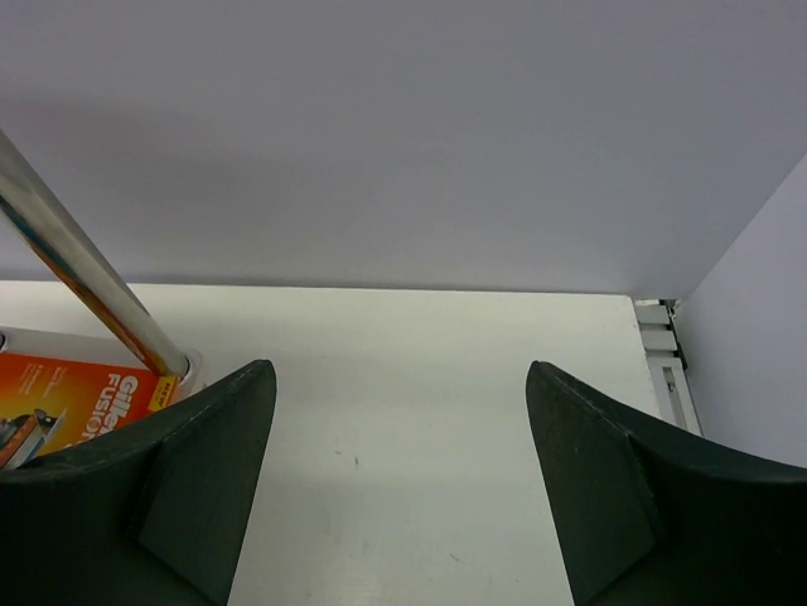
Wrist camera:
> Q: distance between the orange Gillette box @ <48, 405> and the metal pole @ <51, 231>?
0.164 m
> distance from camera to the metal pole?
0.242 m
